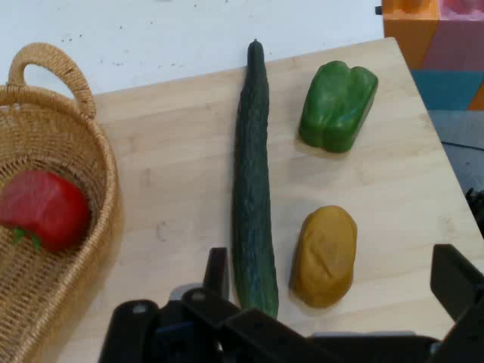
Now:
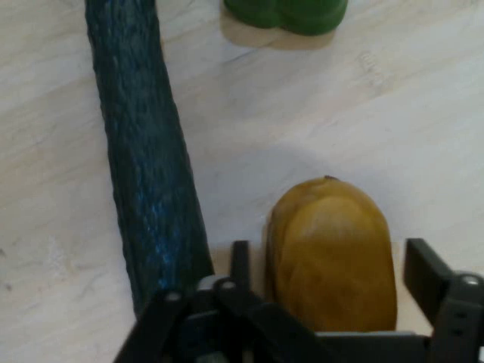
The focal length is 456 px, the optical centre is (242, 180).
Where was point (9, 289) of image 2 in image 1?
[164, 241]
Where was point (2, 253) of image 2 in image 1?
[165, 224]
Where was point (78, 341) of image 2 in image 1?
[193, 271]
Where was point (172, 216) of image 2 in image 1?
[259, 209]
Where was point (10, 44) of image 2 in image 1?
[192, 133]
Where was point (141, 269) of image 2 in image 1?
[241, 228]
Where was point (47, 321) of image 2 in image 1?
[180, 259]
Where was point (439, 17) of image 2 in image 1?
[400, 158]
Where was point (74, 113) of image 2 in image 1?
[215, 168]
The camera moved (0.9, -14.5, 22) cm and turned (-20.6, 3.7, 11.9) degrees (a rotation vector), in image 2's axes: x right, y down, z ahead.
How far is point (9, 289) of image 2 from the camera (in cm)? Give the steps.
Same point in image 1: (164, 241)
Lens distortion: small
Without the rotation = (164, 241) rotated by (20.6, -3.7, -11.9) degrees = (130, 94)
Parallax in y = 94 - 289 = -195 px
Pixels from centre = 94 - 180 = -86 px
Depth = (focal length * move down - pixels from centre * move ahead) / parallax = (456 * (-14.5) - (-86) * 22) / (-195) = (-6612 - (-1892)) / (-195) = -4720 / (-195) = 24.2 cm
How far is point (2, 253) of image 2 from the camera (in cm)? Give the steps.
Same point in image 1: (165, 224)
Lens distortion: small
Without the rotation = (165, 224) rotated by (20.6, -3.7, -11.9) degrees = (126, 77)
Parallax in y = 77 - 253 = -176 px
Pixels from centre = 77 - 180 = -103 px
Depth = (focal length * move down - pixels from centre * move ahead) / parallax = (456 * (-14.5) - (-103) * 22) / (-176) = (-6612 - (-2266)) / (-176) = -4346 / (-176) = 24.7 cm
